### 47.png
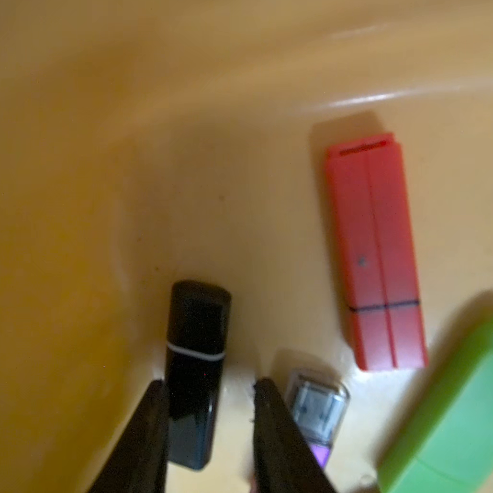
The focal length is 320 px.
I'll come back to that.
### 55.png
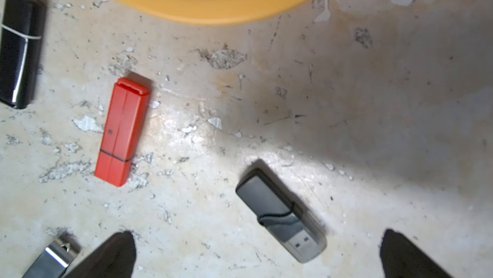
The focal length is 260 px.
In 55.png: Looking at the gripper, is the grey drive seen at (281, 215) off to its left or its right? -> That's right.
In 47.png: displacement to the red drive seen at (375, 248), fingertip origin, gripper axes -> 3.8 cm right, 4.4 cm up and 0.5 cm forward in the hand's frame.
